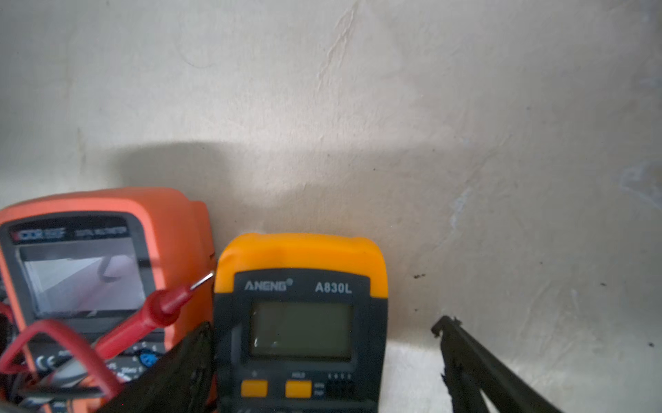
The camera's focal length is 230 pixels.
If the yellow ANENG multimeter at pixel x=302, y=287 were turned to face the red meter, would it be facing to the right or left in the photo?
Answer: left
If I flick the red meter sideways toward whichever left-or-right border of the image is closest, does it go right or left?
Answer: left
